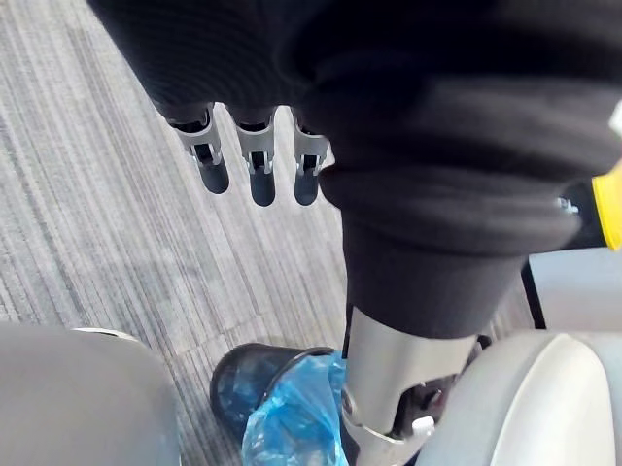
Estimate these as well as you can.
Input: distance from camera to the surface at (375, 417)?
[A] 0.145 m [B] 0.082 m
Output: B
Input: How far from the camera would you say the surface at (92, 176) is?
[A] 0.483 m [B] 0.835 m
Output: A
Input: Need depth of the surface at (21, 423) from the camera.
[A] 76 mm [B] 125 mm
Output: B
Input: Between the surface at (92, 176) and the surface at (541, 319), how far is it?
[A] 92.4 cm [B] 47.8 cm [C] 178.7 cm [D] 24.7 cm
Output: C
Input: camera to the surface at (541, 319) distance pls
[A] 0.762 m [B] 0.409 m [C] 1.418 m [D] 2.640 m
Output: C
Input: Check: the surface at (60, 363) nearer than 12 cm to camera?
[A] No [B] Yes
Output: A
